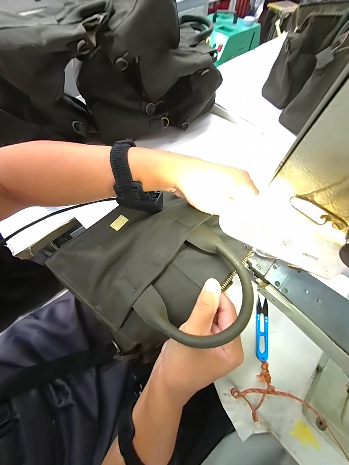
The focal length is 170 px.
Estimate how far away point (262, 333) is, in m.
0.29
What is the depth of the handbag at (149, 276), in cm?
22.6
